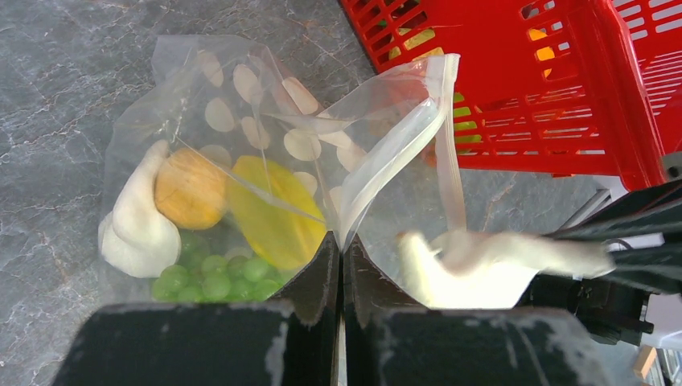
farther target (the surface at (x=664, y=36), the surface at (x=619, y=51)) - The surface at (x=664, y=36)
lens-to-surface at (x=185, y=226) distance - 27 cm
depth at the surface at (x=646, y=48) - 40 cm
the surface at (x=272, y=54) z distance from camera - 34 cm
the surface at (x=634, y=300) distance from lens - 41 cm
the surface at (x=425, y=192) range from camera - 44 cm
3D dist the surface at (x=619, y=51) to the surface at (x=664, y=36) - 29 cm
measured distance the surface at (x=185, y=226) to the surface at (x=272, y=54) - 18 cm
